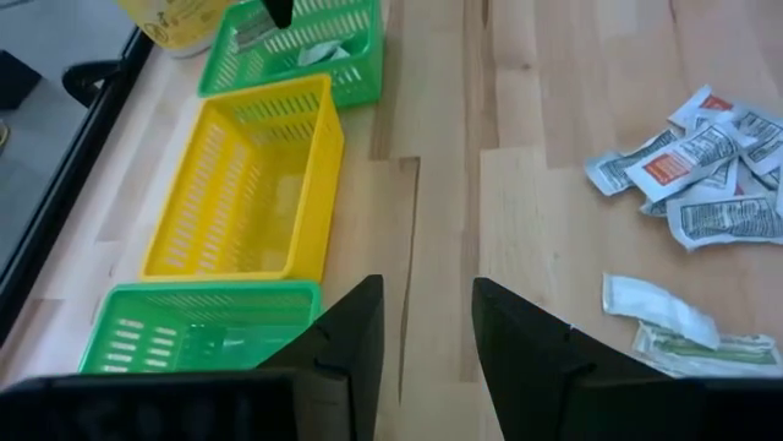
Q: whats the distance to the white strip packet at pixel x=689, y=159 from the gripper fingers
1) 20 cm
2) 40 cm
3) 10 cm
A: 1)
